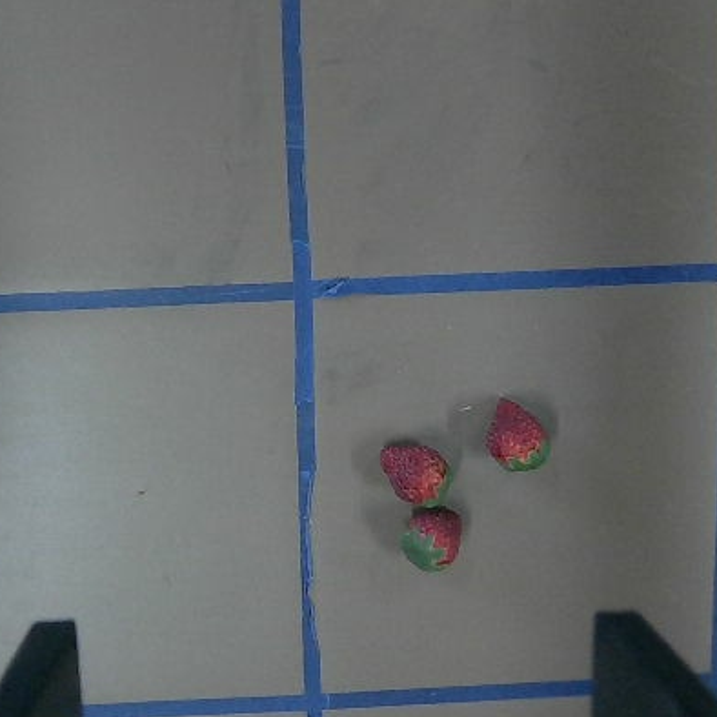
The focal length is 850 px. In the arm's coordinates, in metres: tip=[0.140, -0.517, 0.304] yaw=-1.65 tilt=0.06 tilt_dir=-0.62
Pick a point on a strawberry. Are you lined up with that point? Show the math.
Strawberry: at (515, 437)
Going straight down, the gripper lands at: (278, 406)
Error right in the picture: about 0.124 m
Error up in the picture: about -0.016 m
Picture right, in the arm's axes = (cos(yaw), sin(yaw)) = (cos(-1.65), sin(-1.65)) = (-0.079, -0.997)
Picture up, in the arm's axes = (-sin(yaw), cos(yaw)) = (0.997, -0.079)
Move = error right * picture right + error up * picture up = 0.124 * (-0.079, -0.997) + (-0.016) * (0.997, -0.079) = (-0.026, -0.122) m
Goal = tip + move = (0.140, -0.517) + (-0.026, -0.122) = (0.114, -0.639) m
Length of the move = sqrt((-0.026)^2 + (-0.122)^2) = 0.125 m
Lined up (within 0.02 m)? 0.125 >= 0.02, so no
